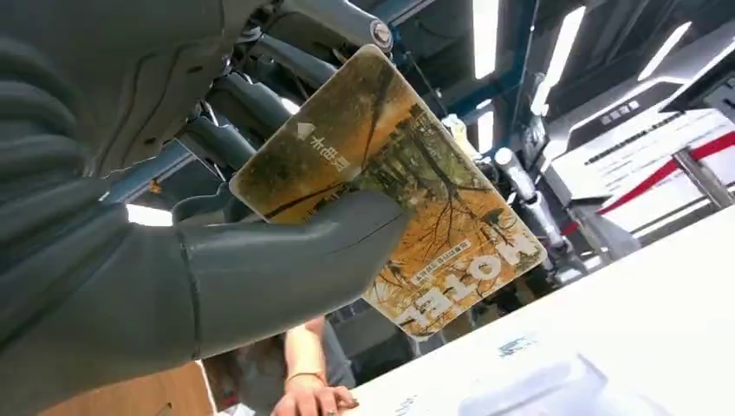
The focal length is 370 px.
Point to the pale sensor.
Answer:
(538,395)

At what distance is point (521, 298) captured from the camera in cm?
157.6

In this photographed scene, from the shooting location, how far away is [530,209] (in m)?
1.484

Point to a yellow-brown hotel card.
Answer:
(432, 199)
